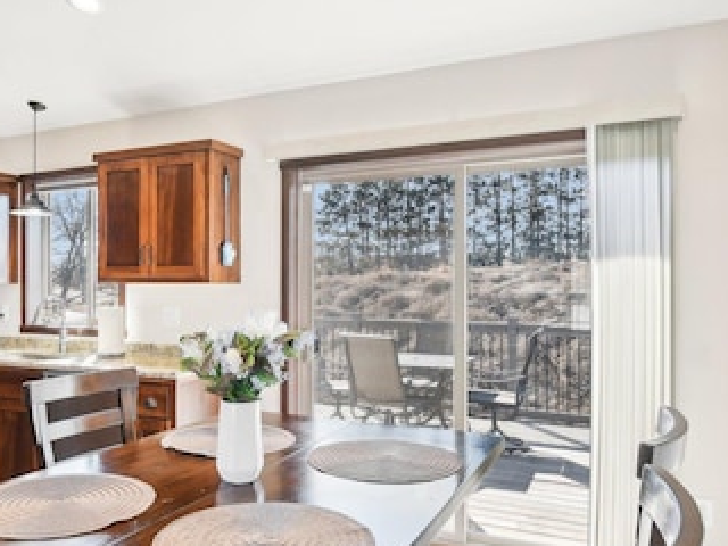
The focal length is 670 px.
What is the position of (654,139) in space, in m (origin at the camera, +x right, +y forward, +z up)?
(1.19, 2.96, 0.55)

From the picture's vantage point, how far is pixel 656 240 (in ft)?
9.65

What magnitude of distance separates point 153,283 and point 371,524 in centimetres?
280

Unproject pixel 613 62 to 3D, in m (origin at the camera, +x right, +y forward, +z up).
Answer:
(1.07, 3.10, 0.92)

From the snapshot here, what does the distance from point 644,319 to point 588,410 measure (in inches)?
22.3

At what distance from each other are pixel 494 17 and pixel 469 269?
46.4 inches

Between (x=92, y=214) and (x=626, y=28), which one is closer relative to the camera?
(x=626, y=28)

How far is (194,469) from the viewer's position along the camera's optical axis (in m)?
1.78

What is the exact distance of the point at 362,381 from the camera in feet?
12.1

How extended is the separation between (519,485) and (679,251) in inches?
55.2

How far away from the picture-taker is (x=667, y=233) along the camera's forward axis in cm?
292

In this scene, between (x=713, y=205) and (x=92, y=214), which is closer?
(x=713, y=205)

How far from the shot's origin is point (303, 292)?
3.77 m

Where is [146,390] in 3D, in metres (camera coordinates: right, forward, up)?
(-1.16, 3.44, -0.62)

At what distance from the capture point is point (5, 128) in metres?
4.54

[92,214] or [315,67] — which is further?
[92,214]

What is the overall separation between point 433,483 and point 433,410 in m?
1.80

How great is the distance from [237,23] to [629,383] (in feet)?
7.86

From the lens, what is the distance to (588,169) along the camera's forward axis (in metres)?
3.11

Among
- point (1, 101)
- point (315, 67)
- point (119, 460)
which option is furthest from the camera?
point (1, 101)

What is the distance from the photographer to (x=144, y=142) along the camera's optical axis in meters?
4.17

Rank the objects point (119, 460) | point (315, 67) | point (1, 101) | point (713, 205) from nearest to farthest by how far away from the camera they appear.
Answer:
point (119, 460) < point (713, 205) < point (315, 67) < point (1, 101)

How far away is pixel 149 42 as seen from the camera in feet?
11.1
